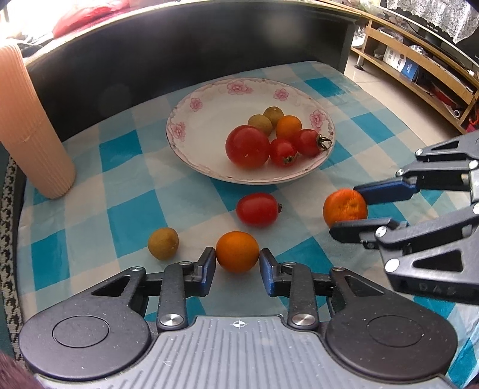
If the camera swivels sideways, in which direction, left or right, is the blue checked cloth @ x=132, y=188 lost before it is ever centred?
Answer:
right
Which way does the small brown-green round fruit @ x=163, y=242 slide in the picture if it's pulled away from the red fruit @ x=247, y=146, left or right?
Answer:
left
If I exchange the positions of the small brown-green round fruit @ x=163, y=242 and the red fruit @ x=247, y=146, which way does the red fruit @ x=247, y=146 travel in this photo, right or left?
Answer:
left
